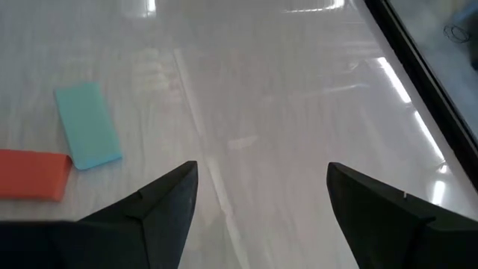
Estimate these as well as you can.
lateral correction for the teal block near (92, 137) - left
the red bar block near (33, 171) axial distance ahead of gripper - 41 mm
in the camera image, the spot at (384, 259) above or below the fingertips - below
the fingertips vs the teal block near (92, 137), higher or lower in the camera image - lower
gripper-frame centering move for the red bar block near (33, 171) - left: 143 mm / down: 22 mm
